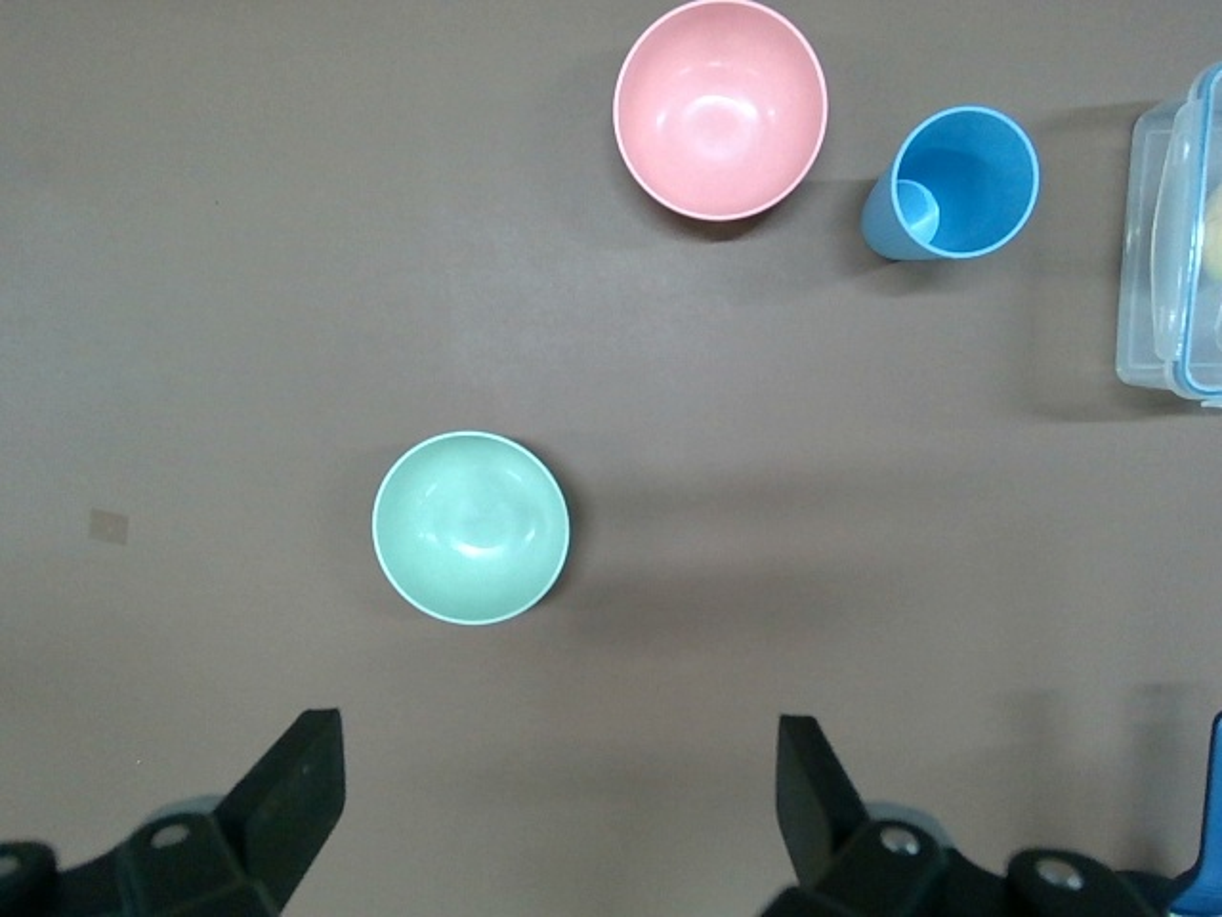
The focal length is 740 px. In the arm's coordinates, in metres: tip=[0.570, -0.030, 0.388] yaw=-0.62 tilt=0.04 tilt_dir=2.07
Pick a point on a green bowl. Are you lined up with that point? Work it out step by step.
Green bowl: pixel (468, 511)
Spot straight below the gripper: (617, 490)
Offset right in the image ~ -0.111 m
Offset up in the image ~ -0.014 m
Image right, in the arm's axes = (cos(yaw), sin(yaw)) = (cos(-0.62), sin(-0.62)) = (0.814, -0.581)
Image up, in the arm's axes = (-sin(yaw), cos(yaw)) = (0.581, 0.814)
Move = offset right * image right + offset up * image up = -0.111 * (0.814, -0.581) + (-0.014) * (0.581, 0.814) = (-0.098, 0.053) m
New position = tip + move = (0.570, -0.030) + (-0.098, 0.053) = (0.472, 0.023) m
Length of the move = sqrt((-0.098)**2 + 0.053**2) = 0.111 m
Lined up (within 0.02 m)? 0.111 >= 0.02, so no
